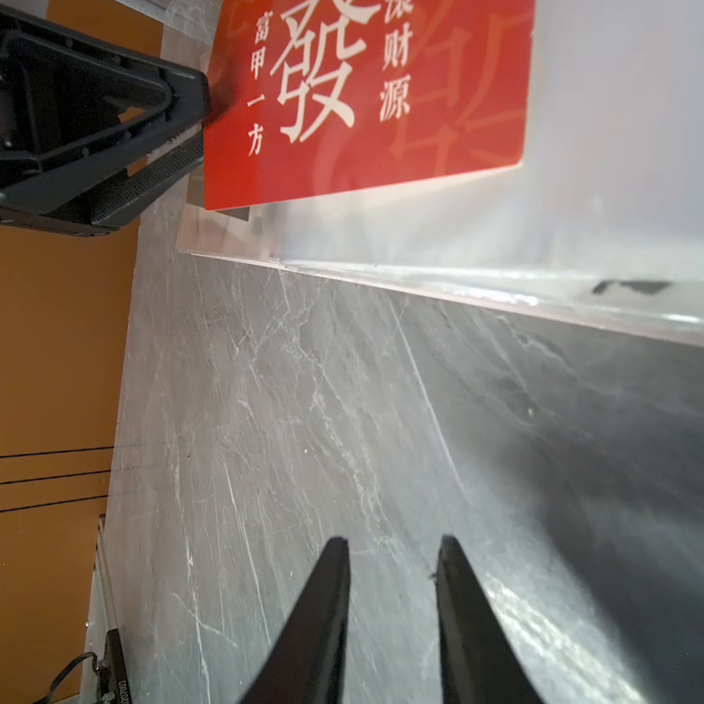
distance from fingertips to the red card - 12.9 cm
